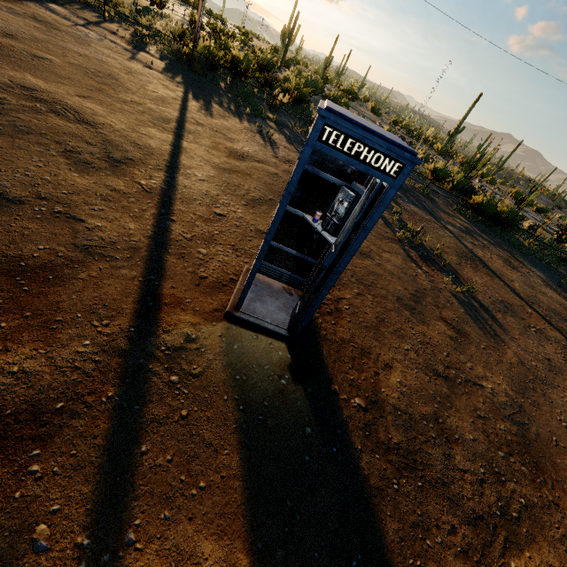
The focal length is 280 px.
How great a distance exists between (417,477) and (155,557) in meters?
2.80

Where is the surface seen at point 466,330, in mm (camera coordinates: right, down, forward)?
(4207, 1090, 6520)

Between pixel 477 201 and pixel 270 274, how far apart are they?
19.3 meters

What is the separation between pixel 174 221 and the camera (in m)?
5.01

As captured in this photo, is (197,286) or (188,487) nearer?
(188,487)

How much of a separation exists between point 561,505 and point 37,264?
24.4ft

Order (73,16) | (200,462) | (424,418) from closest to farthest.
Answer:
(200,462) → (424,418) → (73,16)

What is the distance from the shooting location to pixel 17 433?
2203mm

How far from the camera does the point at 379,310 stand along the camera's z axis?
560cm

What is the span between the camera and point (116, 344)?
9.91 feet

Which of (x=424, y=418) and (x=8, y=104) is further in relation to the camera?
(x=8, y=104)

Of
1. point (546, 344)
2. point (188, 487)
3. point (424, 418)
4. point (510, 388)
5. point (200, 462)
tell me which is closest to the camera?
point (188, 487)

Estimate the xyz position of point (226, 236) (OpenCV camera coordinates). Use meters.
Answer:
(-1.08, -0.89, 5.35)

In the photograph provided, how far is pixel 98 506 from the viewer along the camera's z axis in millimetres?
2090

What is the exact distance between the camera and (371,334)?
4.94m

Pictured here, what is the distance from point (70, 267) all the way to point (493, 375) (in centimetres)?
738

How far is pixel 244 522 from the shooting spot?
2365 millimetres

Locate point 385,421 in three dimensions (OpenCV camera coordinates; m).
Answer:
(1.33, 1.79, 3.68)

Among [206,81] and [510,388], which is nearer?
[510,388]

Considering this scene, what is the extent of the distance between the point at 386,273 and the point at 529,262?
13.4m

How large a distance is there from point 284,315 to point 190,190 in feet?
12.0

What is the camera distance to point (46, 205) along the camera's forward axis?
4.07 m

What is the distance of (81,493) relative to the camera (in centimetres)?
210
